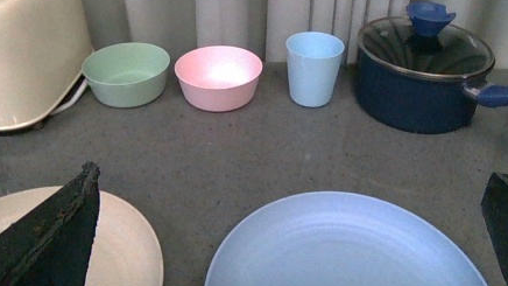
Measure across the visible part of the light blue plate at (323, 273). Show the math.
True size ≈ 21.9 cm
Opposite edges: (207, 273), (479, 273)
Size in pixels = 479 − 207 = 272 px
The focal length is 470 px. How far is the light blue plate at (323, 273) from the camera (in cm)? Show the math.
Distance from the camera = focal length × true size / size in pixels = 470 × 21.9 / 272 = 37.8 cm
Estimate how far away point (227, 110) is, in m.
0.612
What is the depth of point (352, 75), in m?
0.699
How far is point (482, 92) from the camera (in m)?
0.530
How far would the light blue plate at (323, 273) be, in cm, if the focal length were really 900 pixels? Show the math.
Distance from the camera = focal length × true size / size in pixels = 900 × 21.9 / 272 = 72.5 cm
